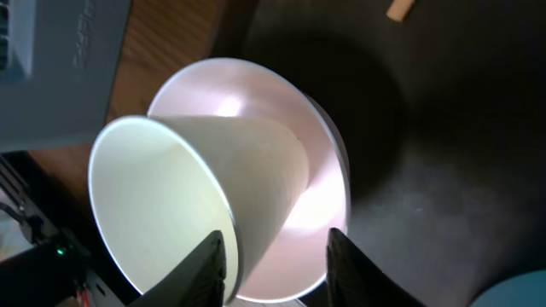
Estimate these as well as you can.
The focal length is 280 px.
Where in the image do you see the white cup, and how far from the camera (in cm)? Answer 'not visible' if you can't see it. (171, 196), 14 cm
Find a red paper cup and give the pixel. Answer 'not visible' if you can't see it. not visible
